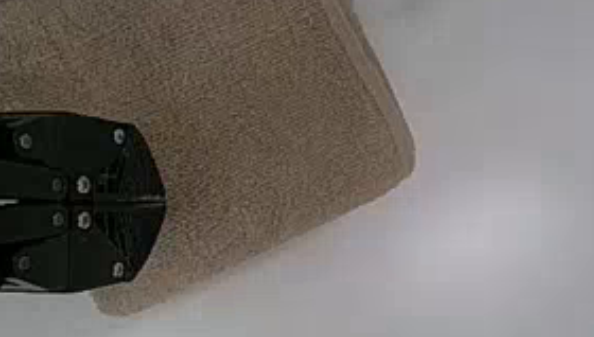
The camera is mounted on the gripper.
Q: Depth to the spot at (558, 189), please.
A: It's roughly 0.363 m from the lens.
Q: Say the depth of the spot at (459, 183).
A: Somewhere near 0.326 m.
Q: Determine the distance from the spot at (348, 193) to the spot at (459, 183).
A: 0.108 m
